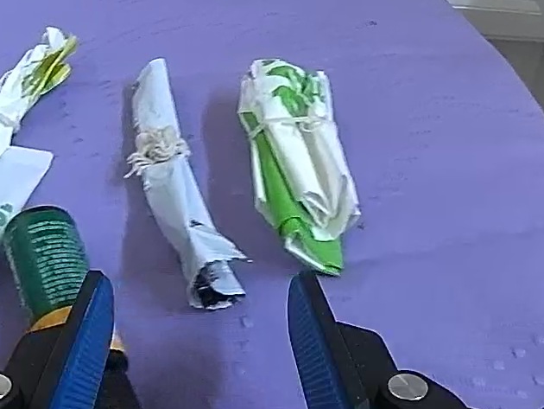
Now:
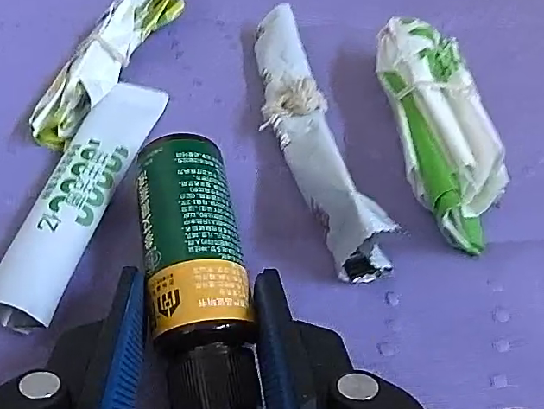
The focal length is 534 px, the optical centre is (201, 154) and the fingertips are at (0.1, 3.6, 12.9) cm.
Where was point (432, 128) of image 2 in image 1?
[279, 161]
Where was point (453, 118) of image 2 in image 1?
[303, 149]
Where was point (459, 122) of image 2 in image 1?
[310, 152]
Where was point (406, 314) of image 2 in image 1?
[258, 335]
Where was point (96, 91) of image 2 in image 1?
out of view
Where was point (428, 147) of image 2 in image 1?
[275, 179]
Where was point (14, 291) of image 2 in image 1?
out of view
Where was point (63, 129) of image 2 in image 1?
out of view
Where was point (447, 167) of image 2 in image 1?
[291, 195]
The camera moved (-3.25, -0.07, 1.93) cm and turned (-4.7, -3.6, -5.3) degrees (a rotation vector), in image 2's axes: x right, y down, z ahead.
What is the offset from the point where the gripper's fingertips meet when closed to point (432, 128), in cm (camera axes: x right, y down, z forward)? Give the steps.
Same point in image 1: (279, 161)
Lens distortion: too large to triangulate
Depth ≈ 14.4 cm
Right of the camera ≈ 6.7 cm
Down from the camera ≈ -0.7 cm
Offset = (right, down, depth) − fingertips = (6.7, -0.7, 14.4) − (0.1, 3.6, 12.9) = (6.6, -4.3, 1.5) cm
Between the fingers? no
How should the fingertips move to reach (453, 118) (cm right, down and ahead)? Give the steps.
Same point in image 1: (303, 149)
Lens distortion: too large to triangulate
Depth ≈ 14.5 cm
Right of the camera ≈ 7.4 cm
Down from the camera ≈ -1.1 cm
Offset = (right, down, depth) − fingertips = (7.4, -1.1, 14.5) − (0.1, 3.6, 12.9) = (7.3, -4.7, 1.6) cm
Between the fingers? no
